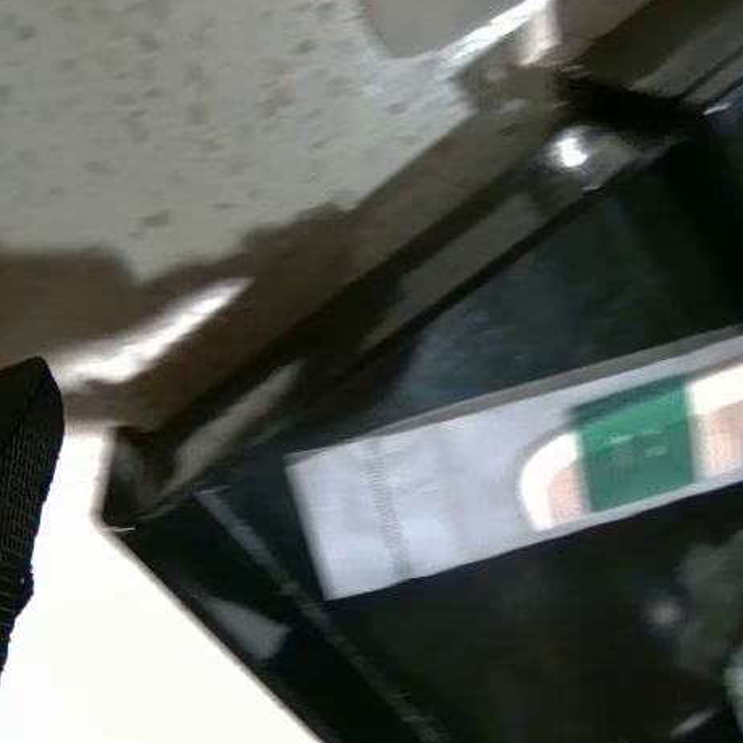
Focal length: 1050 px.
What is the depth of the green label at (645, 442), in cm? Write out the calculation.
Physical span ≈ 2.7 cm
Endpoints: (582, 460), (691, 429)
Span in pixels = √((691 − 582)² + (460 − 429)²) = 113 px
Distance = focal length × physical span / span in pixels = 1050 × 2.7 / 113 = 25.1 cm
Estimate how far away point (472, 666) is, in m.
0.27
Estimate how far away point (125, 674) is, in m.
0.26
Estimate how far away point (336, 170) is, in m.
0.22
